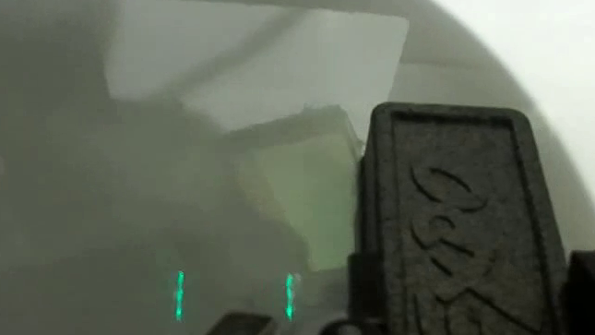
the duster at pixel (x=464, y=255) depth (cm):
17
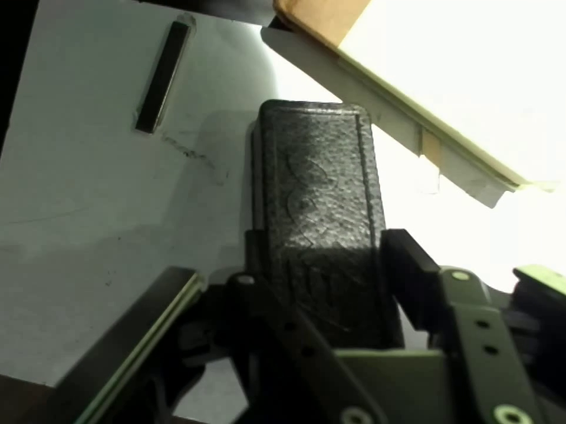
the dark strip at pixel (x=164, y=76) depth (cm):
21
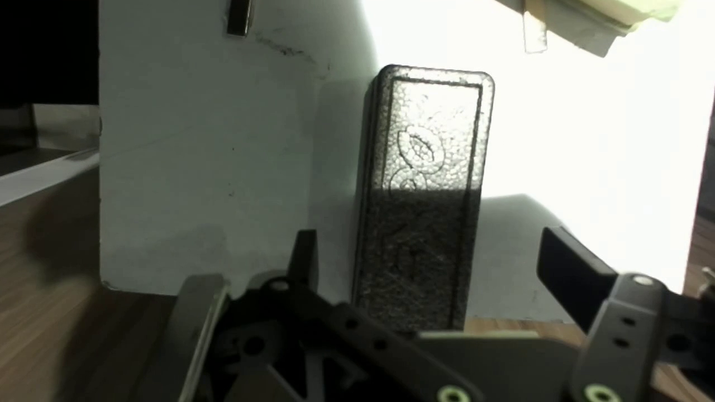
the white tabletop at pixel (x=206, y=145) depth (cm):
21
